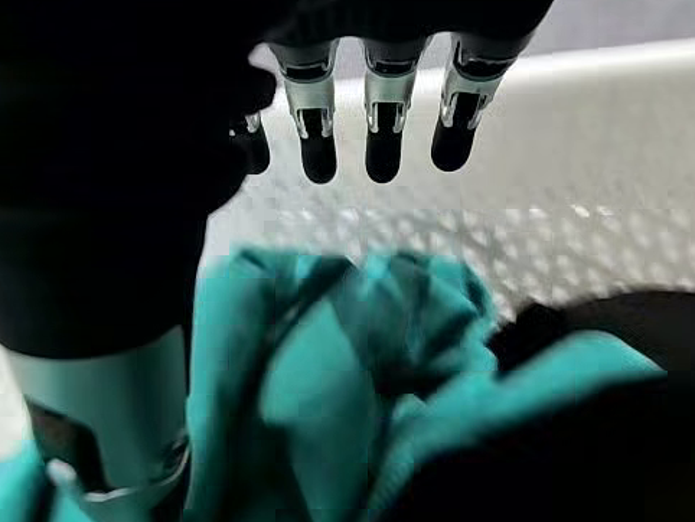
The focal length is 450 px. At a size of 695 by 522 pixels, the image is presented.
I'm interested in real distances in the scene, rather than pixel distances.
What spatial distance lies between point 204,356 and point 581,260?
162mm

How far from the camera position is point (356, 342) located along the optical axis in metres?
0.125

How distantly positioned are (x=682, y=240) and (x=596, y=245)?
32 millimetres

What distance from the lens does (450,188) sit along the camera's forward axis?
21.0 centimetres

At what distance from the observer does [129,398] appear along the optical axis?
5.4cm

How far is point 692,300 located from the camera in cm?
12.6

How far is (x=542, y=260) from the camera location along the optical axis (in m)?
0.200

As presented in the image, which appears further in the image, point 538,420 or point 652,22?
point 652,22

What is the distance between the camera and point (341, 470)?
0.108m

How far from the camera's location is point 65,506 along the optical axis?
9.1 cm

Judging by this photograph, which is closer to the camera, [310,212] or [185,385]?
[185,385]

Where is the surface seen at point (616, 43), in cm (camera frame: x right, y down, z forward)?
(19.7, -15.9, 33.9)

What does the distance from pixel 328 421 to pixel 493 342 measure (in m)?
0.055

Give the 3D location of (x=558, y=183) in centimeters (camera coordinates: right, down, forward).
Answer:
(9.2, -3.4, 20.1)

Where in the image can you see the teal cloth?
[338, 384]

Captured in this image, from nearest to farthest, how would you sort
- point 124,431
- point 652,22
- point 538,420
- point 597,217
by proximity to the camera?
1. point 124,431
2. point 538,420
3. point 597,217
4. point 652,22

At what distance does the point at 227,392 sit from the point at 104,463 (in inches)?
2.30

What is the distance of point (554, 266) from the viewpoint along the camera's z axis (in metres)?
0.199
